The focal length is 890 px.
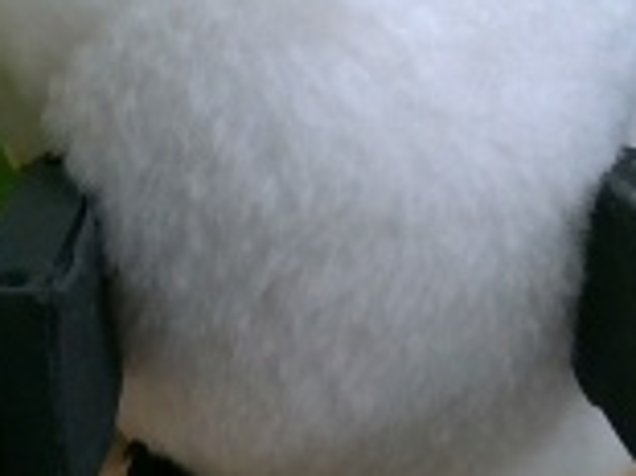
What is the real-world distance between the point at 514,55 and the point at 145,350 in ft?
0.169

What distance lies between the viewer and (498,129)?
0.324 feet

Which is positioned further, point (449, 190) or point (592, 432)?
point (592, 432)

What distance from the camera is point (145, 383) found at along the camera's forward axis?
0.098m

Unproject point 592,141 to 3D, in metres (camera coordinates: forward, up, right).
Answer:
(0.091, 0.010, 0.027)

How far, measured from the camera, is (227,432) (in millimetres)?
107

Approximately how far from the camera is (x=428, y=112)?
0.096 meters

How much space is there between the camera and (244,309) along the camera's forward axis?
10.1 cm

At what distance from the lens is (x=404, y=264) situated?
0.099 metres

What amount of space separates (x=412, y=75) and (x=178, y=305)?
3.5 centimetres

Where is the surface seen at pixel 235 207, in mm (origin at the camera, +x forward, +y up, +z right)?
(97, 3, -9)

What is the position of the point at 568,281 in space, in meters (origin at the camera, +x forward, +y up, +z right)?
(0.092, -0.004, 0.025)

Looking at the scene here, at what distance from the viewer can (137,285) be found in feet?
0.291

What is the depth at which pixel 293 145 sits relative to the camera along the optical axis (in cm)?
9.5

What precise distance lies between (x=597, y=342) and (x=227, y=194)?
0.134 feet

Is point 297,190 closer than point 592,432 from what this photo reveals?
Yes

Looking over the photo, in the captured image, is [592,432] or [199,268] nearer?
[199,268]

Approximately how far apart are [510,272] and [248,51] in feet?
0.117

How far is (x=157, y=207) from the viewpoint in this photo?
0.087m
